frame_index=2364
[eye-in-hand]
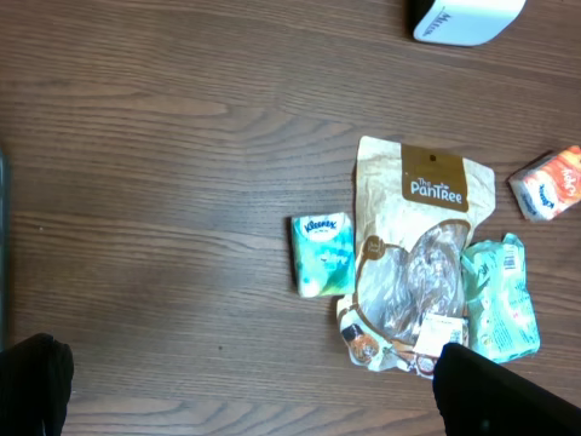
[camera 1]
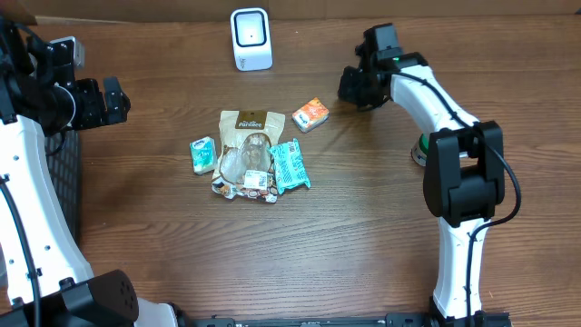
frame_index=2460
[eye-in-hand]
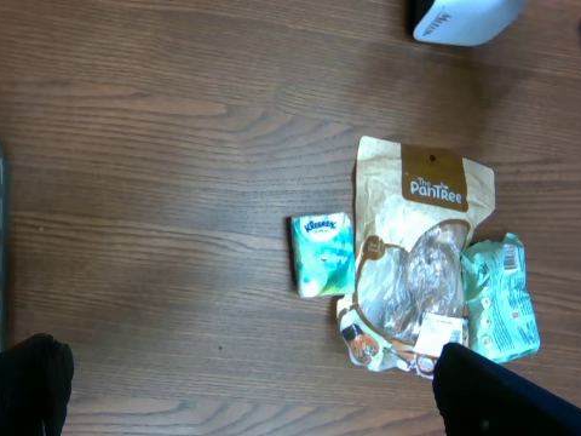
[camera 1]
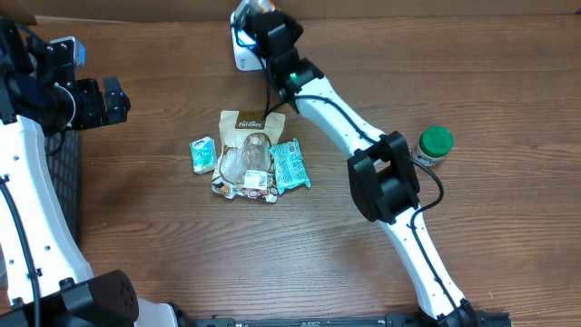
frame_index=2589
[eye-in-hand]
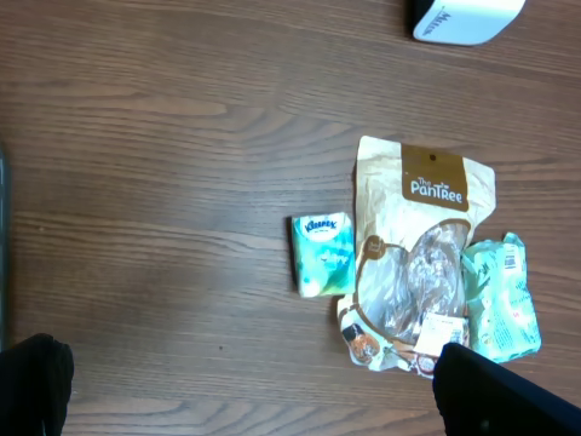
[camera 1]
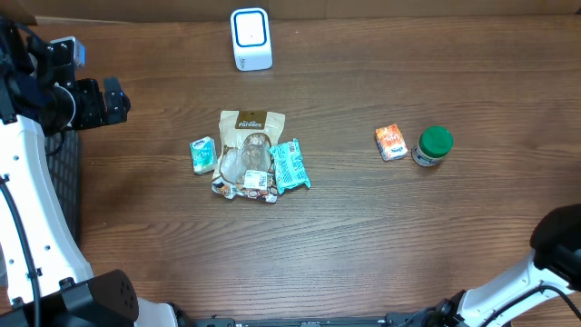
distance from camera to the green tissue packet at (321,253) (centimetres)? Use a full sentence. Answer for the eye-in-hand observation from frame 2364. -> From where the picture was taken, the green tissue packet at (321,253) is about 36.0 cm away.
